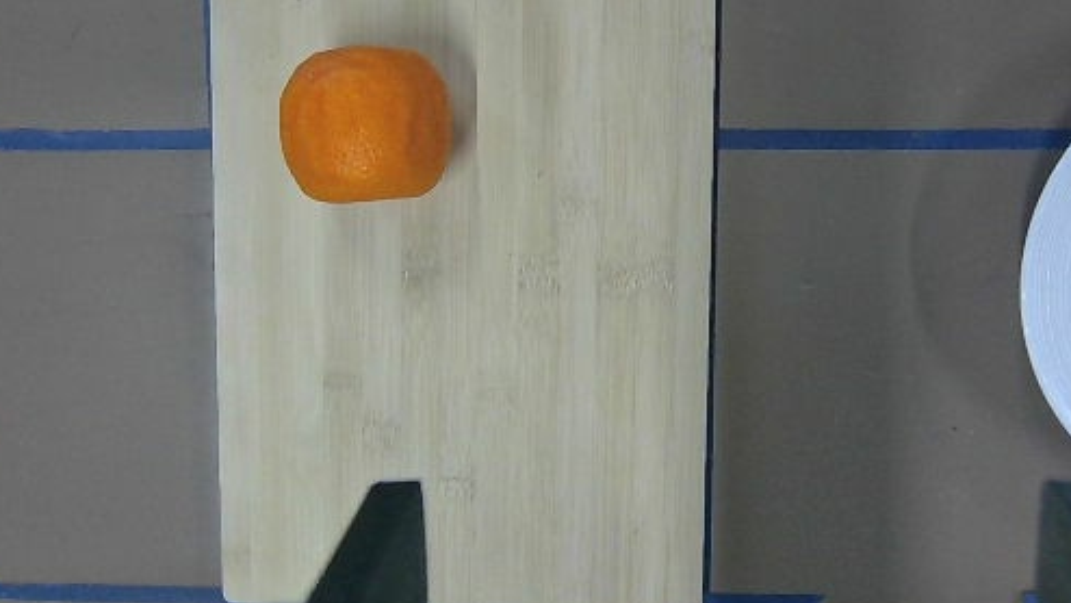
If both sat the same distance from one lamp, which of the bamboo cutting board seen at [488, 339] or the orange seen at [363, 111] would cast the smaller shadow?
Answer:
the orange
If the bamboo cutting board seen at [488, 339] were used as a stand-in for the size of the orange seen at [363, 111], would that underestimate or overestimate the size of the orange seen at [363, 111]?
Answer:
overestimate
